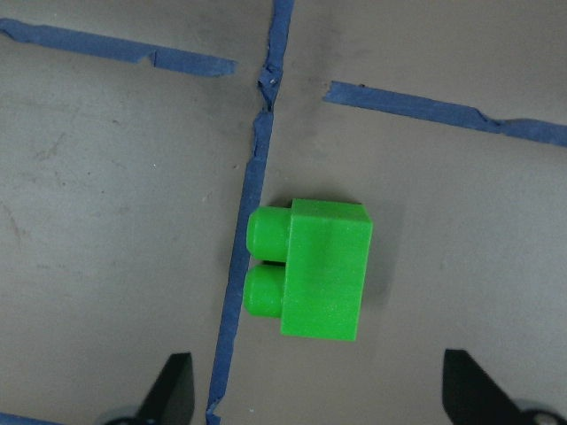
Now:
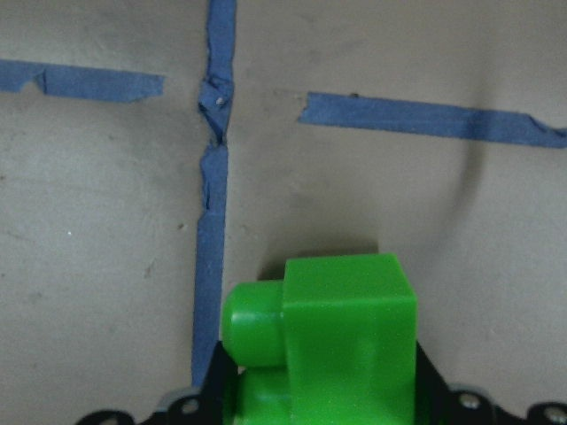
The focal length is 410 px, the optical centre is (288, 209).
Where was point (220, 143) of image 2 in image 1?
[269, 110]
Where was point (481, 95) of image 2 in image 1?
[446, 93]
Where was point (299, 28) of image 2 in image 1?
[329, 38]
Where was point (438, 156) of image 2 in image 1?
[415, 132]
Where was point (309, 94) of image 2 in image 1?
[332, 82]
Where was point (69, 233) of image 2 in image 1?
[155, 165]
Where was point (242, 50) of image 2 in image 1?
[290, 49]
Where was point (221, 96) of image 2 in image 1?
[273, 78]
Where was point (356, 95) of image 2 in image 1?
[363, 85]
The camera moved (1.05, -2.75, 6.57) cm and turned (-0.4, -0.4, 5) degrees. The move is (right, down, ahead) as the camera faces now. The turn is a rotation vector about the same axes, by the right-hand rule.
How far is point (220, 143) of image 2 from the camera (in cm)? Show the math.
In image 1: (269, 110)
Lens distortion: small
Without the rotation = (269, 110) rotated by (0.4, 0.4, -5) degrees = (263, 109)
Parallax in x = 263 - 220 = 43 px
Pixels from centre = 263 - 288 = -25 px
Depth = (focal length · move right - pixels from centre · move ahead) / parallax = (410 · 1.05 - (-25) · 6.57) / 43 = (430.5 - (-164.25)) / 43 = 594.75 / 43 = 13.8 cm
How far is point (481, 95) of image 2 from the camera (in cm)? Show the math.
In image 1: (446, 93)
Lens distortion: small
Without the rotation = (446, 93) rotated by (0.4, 0.4, -5) degrees = (439, 76)
Parallax in x = 439 - 481 = -42 px
Pixels from centre = 439 - 288 = 151 px
Depth = (focal length · move right - pixels from centre · move ahead) / parallax = (410 · 1.05 - 151 · 6.57) / (-42) = (430.5 - 992.07) / (-42) = -561.57 / (-42) = 13.4 cm
